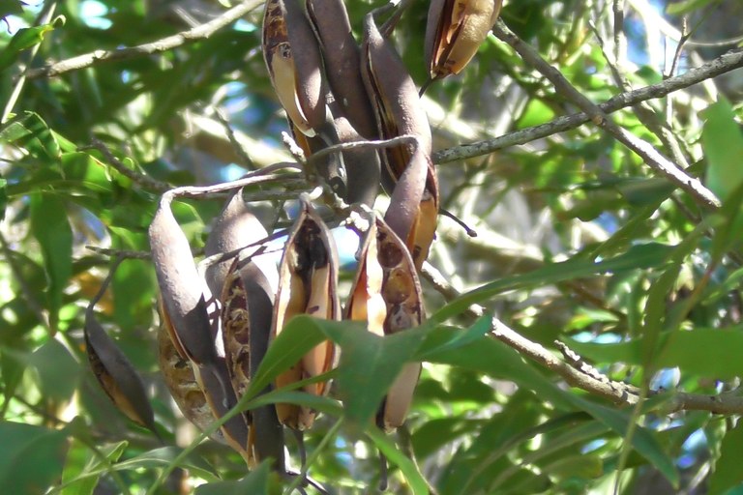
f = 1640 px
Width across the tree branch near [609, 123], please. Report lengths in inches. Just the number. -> 0.2
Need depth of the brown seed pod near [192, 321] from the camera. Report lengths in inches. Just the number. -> 25.1
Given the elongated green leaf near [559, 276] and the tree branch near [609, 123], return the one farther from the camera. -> tree branch
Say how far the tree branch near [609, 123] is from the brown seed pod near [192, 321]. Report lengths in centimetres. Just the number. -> 25.2
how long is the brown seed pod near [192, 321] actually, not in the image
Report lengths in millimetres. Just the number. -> 109
